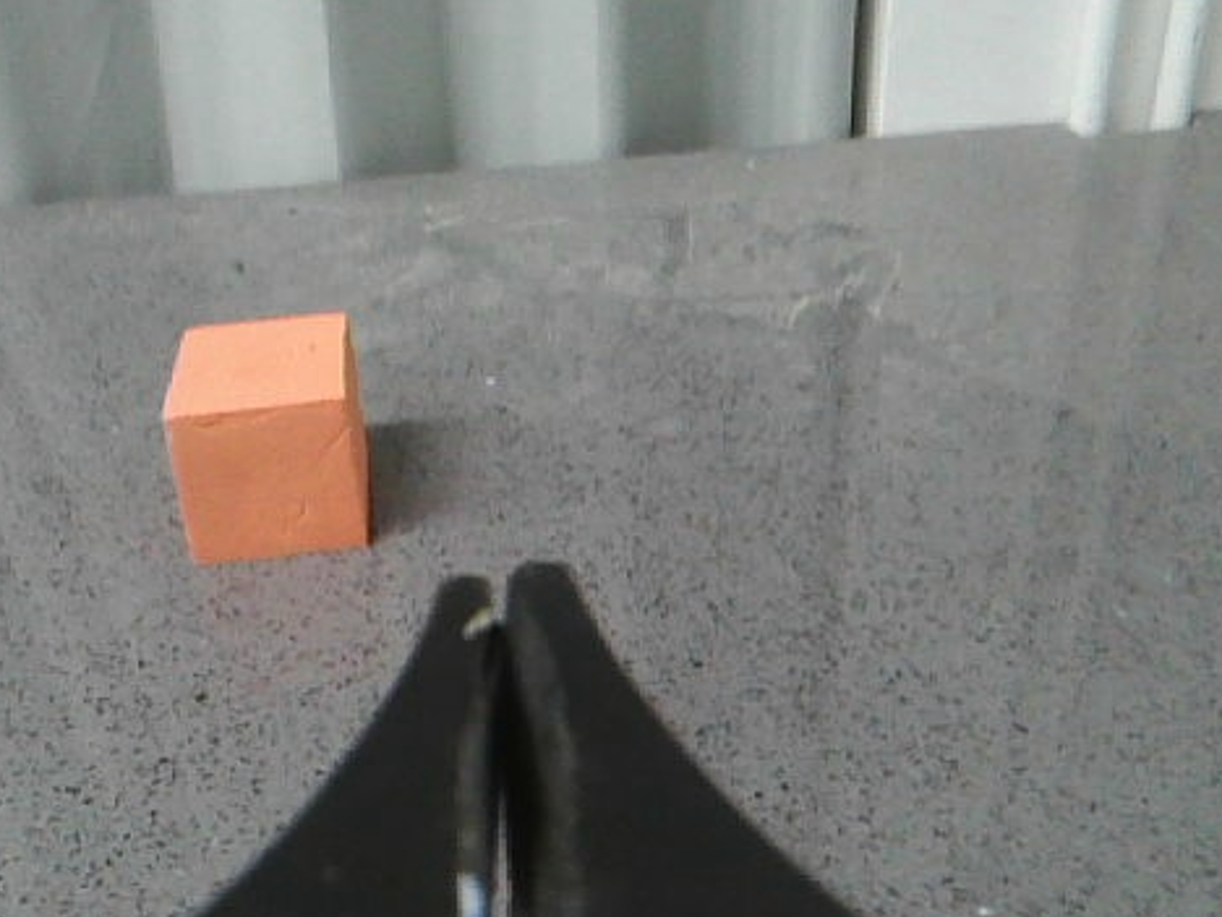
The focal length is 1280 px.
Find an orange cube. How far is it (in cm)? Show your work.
Pixel: (270, 429)
Edges: (253, 322), (279, 558)
Span in the image = √((279 − 253)² + (558 − 322)²) = 237 px
Actual span ≈ 8.3 cm
Depth = focal length × actual span ÷ span in the image = 1280 × 8.3 ÷ 237 = 44.8 cm
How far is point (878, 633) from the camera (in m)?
0.392
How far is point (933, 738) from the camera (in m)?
0.355
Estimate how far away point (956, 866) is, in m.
0.320
